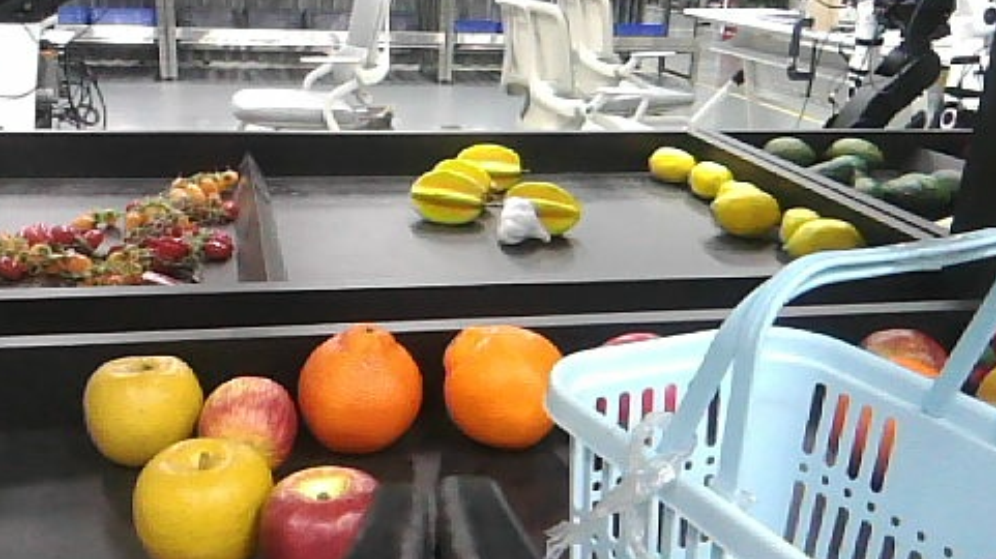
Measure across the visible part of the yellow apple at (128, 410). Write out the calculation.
Physical size ≈ 7.9 cm
Edge pixels: (83, 410), (199, 410)
Apparent size = 199 - 83 = 116 px
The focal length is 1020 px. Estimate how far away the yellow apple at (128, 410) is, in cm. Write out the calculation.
Depth = focal length · physical size / apparent size = 1020 · 7.9 / 116 = 69.5 cm
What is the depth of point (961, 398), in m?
0.522
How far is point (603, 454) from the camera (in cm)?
47.6
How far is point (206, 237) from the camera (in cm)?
120.6
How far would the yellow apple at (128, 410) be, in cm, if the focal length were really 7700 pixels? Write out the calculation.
Depth = focal length · physical size / apparent size = 7700 · 7.9 / 116 = 524.4 cm
